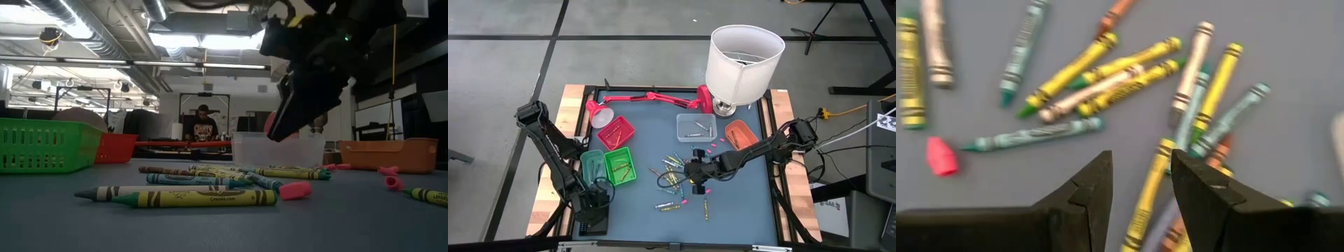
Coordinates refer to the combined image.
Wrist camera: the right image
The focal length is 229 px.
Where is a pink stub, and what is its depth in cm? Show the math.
Location: (942, 155)
Opposite edges: (930, 137), (949, 174)
Size in pixels = √((949 − 930)² + (174 − 137)²) = 42 px
Physical size ≈ 2.6 cm
Distance from the camera = focal length × physical size ÷ size in pixels = 229 × 2.6 ÷ 42 = 14.2 cm
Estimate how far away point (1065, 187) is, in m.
0.070
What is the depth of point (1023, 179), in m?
0.146
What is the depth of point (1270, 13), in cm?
19.6
